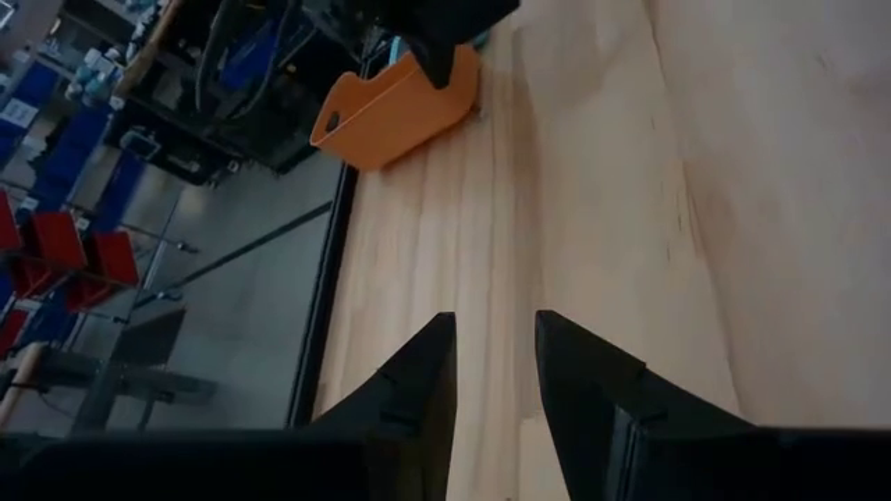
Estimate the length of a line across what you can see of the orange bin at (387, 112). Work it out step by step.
Real span: about 21.0 cm
Edge pixels: (318, 147), (476, 53)
Span in the image = sqrt((476 - 318)^2 + (147 - 53)^2) = 184 px
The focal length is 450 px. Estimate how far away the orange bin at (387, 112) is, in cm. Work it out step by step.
Depth = focal length * real span / span in the image = 450 * 21.0 / 184 = 51.4 cm
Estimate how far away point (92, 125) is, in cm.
366.9
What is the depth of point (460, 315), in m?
0.390
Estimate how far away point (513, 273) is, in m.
0.371
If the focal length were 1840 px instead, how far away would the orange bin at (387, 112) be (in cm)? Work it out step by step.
Depth = focal length * real span / span in the image = 1840 * 21.0 / 184 = 210.0 cm
